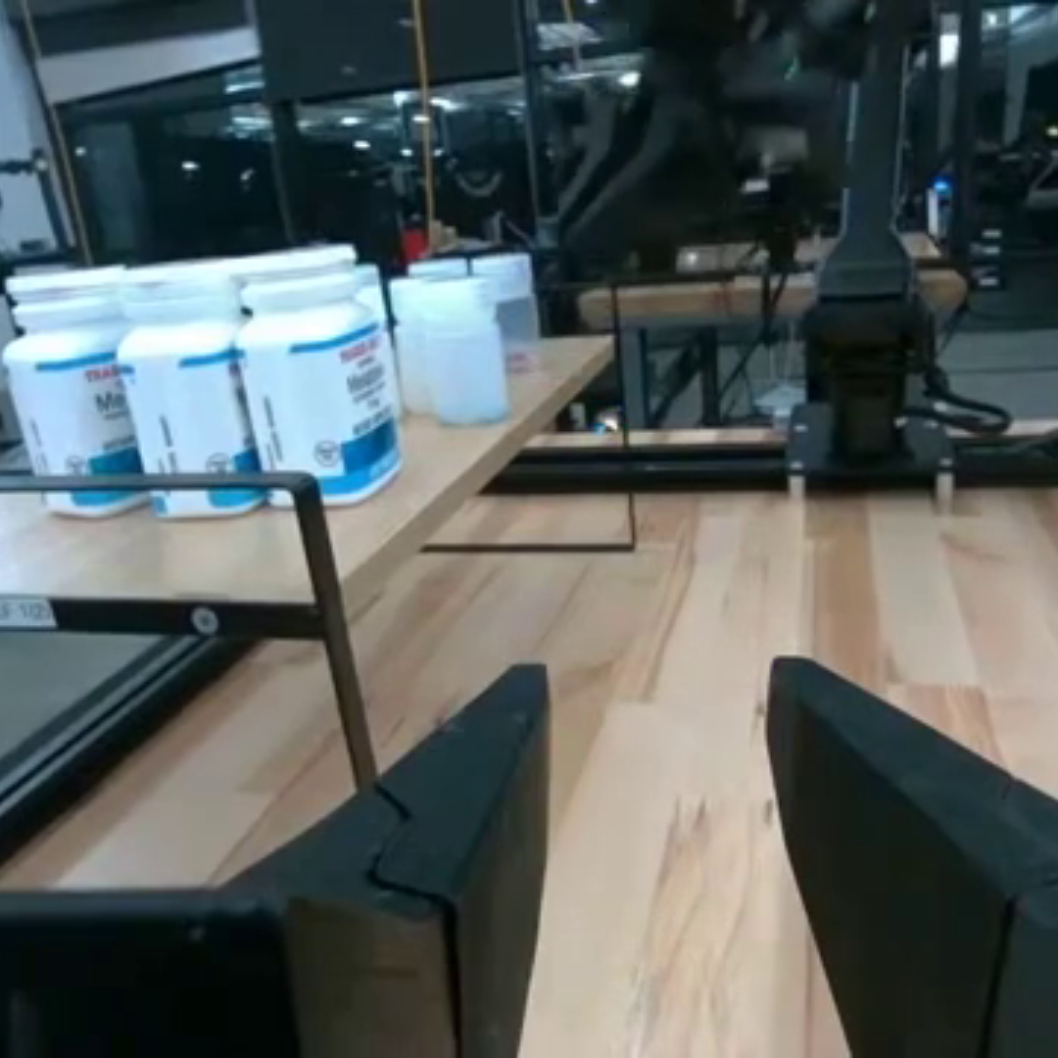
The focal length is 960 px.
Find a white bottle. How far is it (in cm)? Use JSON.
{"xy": [327, 415], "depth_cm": 30.8}
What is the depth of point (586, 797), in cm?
40.0
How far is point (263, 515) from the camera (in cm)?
31.8
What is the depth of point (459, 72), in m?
3.83
